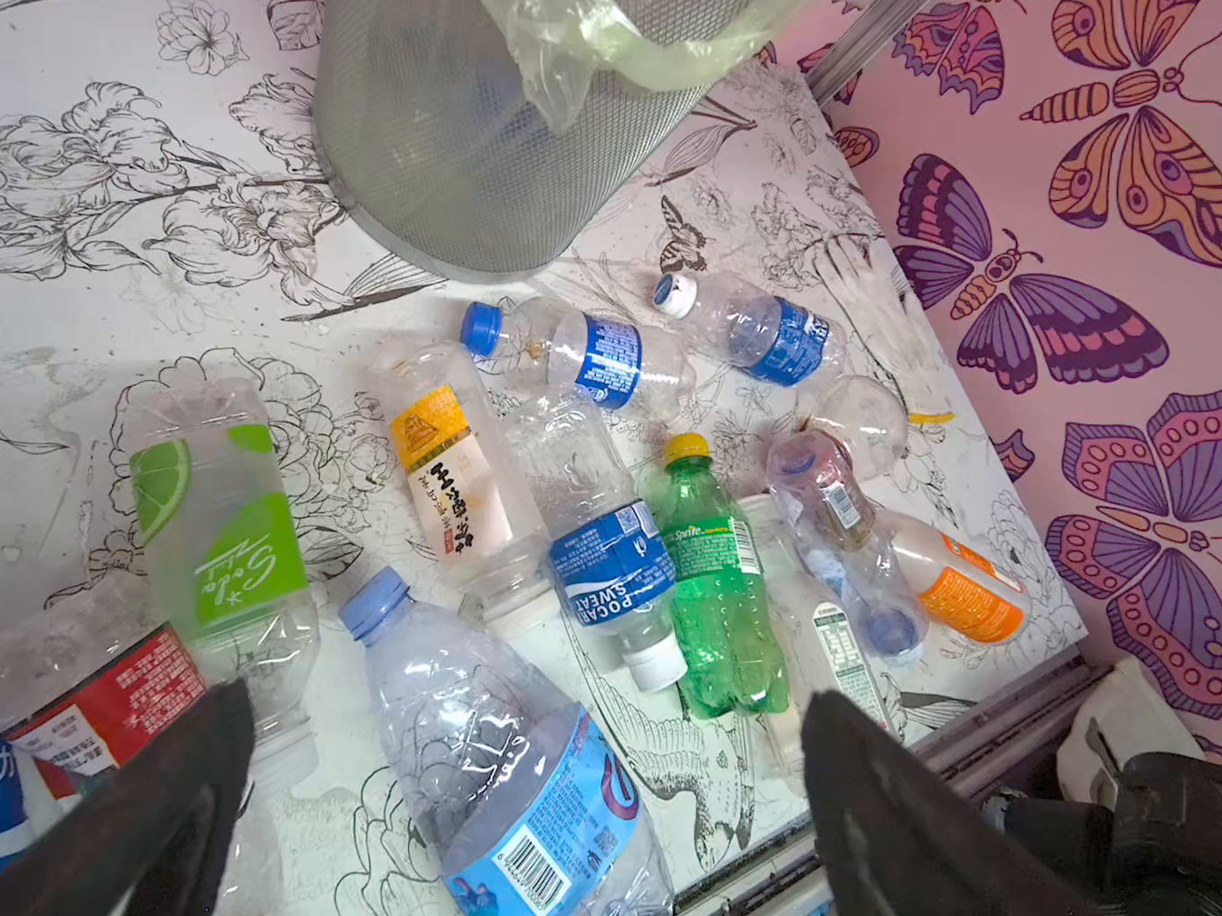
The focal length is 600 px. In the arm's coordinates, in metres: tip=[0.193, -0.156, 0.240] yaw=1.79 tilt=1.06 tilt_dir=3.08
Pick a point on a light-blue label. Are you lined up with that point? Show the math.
Light-blue label: at (615, 566)
Where the gripper would land, going straight down: (318, 741)
Gap right in the image ~ 0.135 m
Gap up in the image ~ 0.076 m
Image right, in the arm's axes = (cos(yaw), sin(yaw)) = (cos(1.79), sin(1.79)) = (-0.217, 0.976)
Image up, in the arm's axes = (-sin(yaw), cos(yaw)) = (-0.976, -0.217)
Move = gap right * image right + gap up * image up = 0.135 * (-0.217, 0.976) + 0.076 * (-0.976, -0.217) = (-0.103, 0.115) m
Target = tip + move = (0.193, -0.156) + (-0.103, 0.115) = (0.090, -0.041) m
Distance to move = sqrt((-0.103)**2 + 0.115**2) = 0.154 m
Lined up (within 0.02 m)? 0.154 >= 0.02, so no
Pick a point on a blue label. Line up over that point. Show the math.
Blue label: at (786, 366)
Where the gripper would land, going straight down: (318, 741)
Gap right in the image ~ 0.323 m
Gap up in the image ~ 0.251 m
Image right, in the arm's axes = (cos(yaw), sin(yaw)) = (cos(1.79), sin(1.79)) = (-0.217, 0.976)
Image up, in the arm's axes = (-sin(yaw), cos(yaw)) = (-0.976, -0.217)
Move = gap right * image right + gap up * image up = 0.323 * (-0.217, 0.976) + 0.251 * (-0.976, -0.217) = (-0.315, 0.261) m
Target = tip + move = (0.193, -0.156) + (-0.315, 0.261) = (-0.122, 0.105) m
Distance to move = sqrt((-0.315)**2 + 0.261**2) = 0.409 m
Already lined up (within 0.02 m)? 0.409 >= 0.02, so no
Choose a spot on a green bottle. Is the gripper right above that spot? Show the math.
Green bottle: at (733, 655)
Where the gripper would land, going straight down: (318, 741)
Gap right in the image ~ 0.214 m
Gap up in the image ~ 0.039 m
Image right, in the arm's axes = (cos(yaw), sin(yaw)) = (cos(1.79), sin(1.79)) = (-0.217, 0.976)
Image up, in the arm's axes = (-sin(yaw), cos(yaw)) = (-0.976, -0.217)
Move = gap right * image right + gap up * image up = 0.214 * (-0.217, 0.976) + 0.039 * (-0.976, -0.217) = (-0.085, 0.200) m
Target = tip + move = (0.193, -0.156) + (-0.085, 0.200) = (0.108, 0.044) m
Distance to move = sqrt((-0.085)**2 + 0.200**2) = 0.217 m
Lined up (within 0.02 m)? 0.217 >= 0.02, so no
